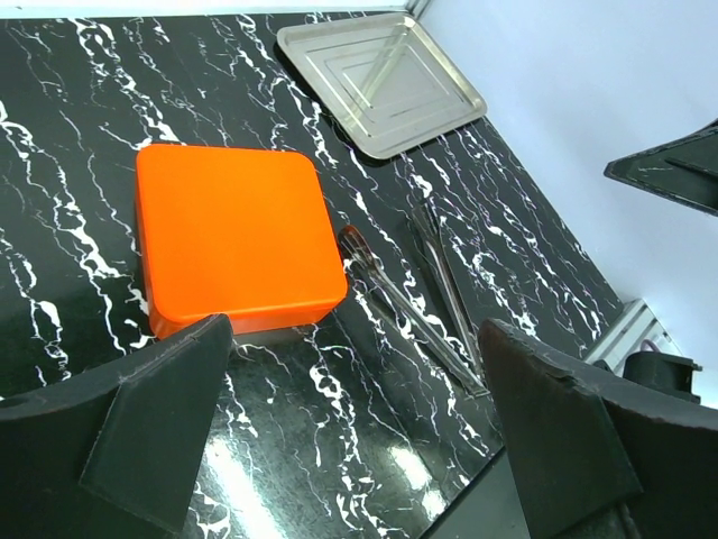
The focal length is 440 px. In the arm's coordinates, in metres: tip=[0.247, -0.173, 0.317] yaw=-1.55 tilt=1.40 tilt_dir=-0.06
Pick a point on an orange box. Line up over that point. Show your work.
Orange box: at (238, 241)
Spot straight below the gripper: (211, 446)
Error right in the image ≈ -0.014 m (measured in the arm's xy plane; from this camera angle, the point appears right of the landing spot)
Error up in the image ≈ 0.171 m
Image right, in the arm's axes = (cos(yaw), sin(yaw)) = (cos(-1.55), sin(-1.55)) = (0.021, -1.000)
Image up, in the arm's axes = (-sin(yaw), cos(yaw)) = (1.000, 0.021)
Move = error right × image right + error up × image up = -0.014 × (0.021, -1.000) + 0.171 × (1.000, 0.021) = (0.171, 0.018) m
New position = tip + move = (0.247, -0.173) + (0.171, 0.018) = (0.418, -0.155) m
Length of the move = √(0.171² + 0.018²) = 0.172 m
Lined up before moving (within 0.02 m)? 0.172 ≥ 0.02, so no
